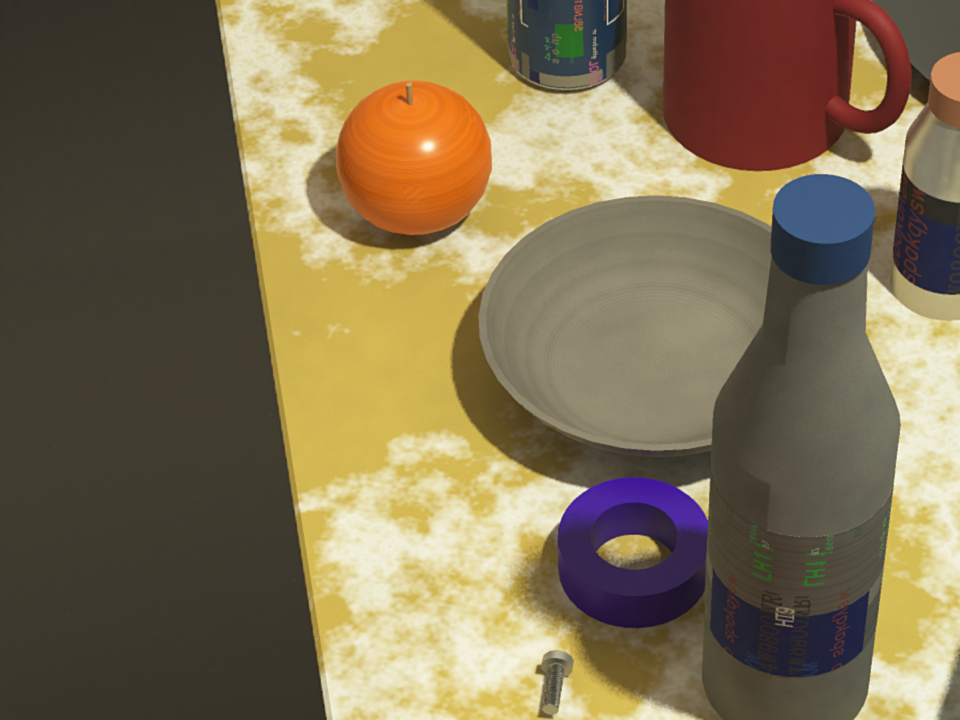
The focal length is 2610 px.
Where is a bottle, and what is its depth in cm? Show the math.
Location: (801, 476)
Opposite edges: (712, 443), (896, 453)
Apparent size = √((896 − 712)² + (453 − 443)²) = 184 px
Physical size ≈ 5.8 cm
Depth = focal length × physical size ÷ apparent size = 2610 × 5.8 ÷ 184 = 82.3 cm
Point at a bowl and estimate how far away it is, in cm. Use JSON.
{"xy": [628, 319], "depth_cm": 105.7}
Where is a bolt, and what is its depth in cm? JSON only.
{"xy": [556, 673], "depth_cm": 93.2}
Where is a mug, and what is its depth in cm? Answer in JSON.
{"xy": [773, 78], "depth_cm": 108.2}
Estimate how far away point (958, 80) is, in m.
0.989
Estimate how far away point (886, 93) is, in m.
1.075
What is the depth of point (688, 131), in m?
1.123
